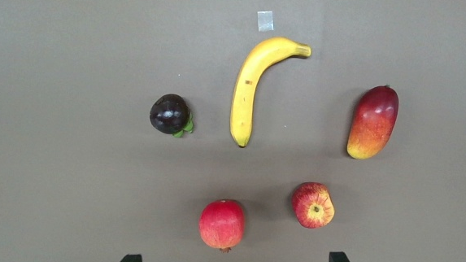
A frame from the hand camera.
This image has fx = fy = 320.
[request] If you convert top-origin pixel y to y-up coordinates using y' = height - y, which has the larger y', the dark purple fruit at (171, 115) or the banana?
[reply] the banana
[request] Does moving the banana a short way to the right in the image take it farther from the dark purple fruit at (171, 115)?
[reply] yes
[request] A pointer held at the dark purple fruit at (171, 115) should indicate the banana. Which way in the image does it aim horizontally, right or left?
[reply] right
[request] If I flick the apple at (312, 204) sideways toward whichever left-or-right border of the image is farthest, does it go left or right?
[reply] left
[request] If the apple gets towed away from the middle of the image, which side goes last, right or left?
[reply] left
